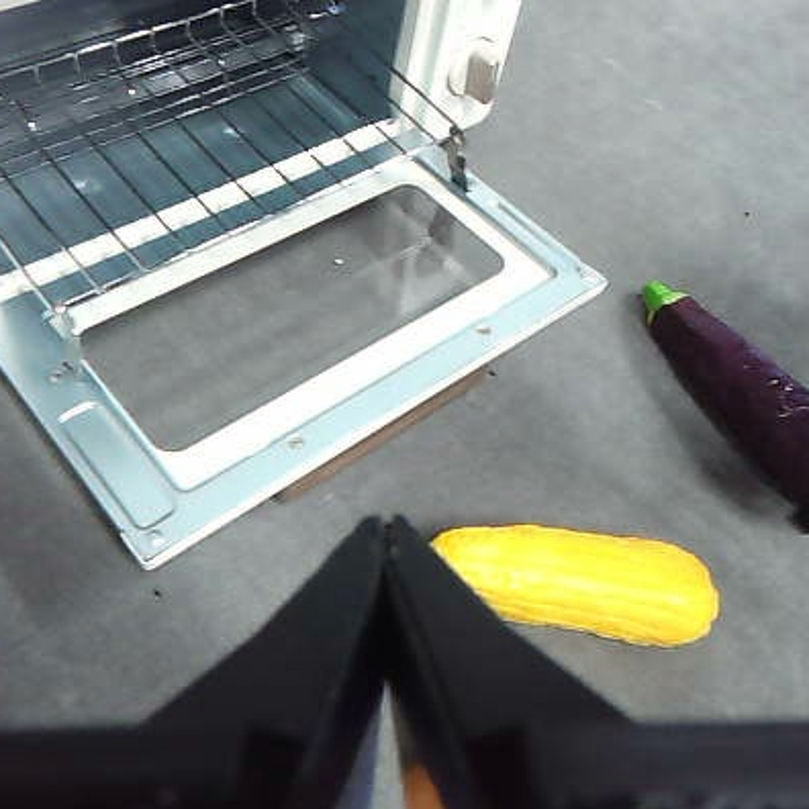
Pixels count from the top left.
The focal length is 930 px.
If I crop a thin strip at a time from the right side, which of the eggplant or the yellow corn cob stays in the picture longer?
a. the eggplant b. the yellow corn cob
b. the yellow corn cob
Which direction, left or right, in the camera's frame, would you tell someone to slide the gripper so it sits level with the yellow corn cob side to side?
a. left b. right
b. right
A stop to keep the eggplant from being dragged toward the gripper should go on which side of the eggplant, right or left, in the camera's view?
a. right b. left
b. left
